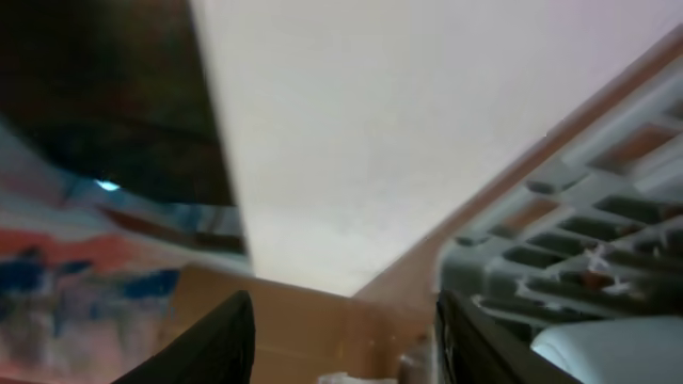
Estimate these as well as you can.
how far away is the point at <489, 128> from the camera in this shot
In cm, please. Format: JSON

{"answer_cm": 36}

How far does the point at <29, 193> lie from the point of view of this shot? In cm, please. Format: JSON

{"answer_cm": 122}

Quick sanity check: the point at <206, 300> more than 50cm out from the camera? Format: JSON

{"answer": true}

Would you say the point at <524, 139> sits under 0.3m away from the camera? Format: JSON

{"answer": false}

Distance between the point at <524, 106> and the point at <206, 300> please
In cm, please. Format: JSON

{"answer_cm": 116}

